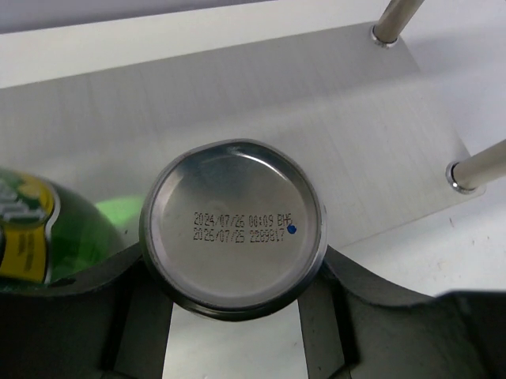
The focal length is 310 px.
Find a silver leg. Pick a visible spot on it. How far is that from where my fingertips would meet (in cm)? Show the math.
Where the fingertips would meet: pixel (239, 228), depth ~ 14.9 cm
Silver leg: pixel (485, 166), depth ~ 23.4 cm
Forward = object depth - fingertip depth = 23.4 - 14.9 = 8.5 cm
Right of the fingertips ~ 18.5 cm
Down from the fingertips ~ -3.7 cm
Total distance = sqrt(forward**2 + right**2 + down**2) = sqrt(8.5**2 + 18.5**2 + (-3.7)**2) = 20.7 cm
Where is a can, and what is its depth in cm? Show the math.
Position in the image: (232, 225)
Opposite edges: (152, 273), (314, 189)
Apparent span = sqrt((314 - 152)**2 + (273 - 189)**2) = 182 px
Physical span ~ 5.2 cm
Distance from the camera = focal length * physical span / apparent span = 310 * 5.2 / 182 = 8.9 cm
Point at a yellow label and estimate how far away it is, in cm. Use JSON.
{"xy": [28, 200], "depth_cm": 10.5}
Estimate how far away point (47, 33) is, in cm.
32.5
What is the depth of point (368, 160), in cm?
25.8
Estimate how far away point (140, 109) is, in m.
0.244
